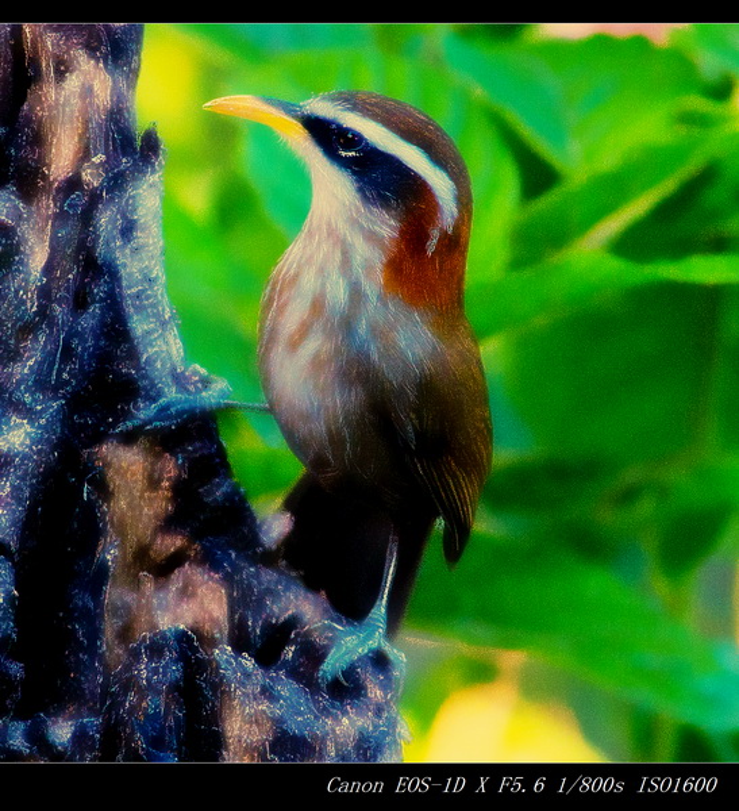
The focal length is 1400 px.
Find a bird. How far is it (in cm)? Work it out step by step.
Location: (374, 354)
Edge pixels: (362, 91), (383, 642)
Size in the image = sqrt((383 - 362)^2 + (642 - 91)^2) = 551 px
Physical size ≈ 11.5 cm
Depth = focal length * physical size / size in the image = 1400 * 11.5 / 551 = 29.2 cm
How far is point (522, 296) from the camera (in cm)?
30.2
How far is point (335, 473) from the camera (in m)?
0.301
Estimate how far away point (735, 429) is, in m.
0.335
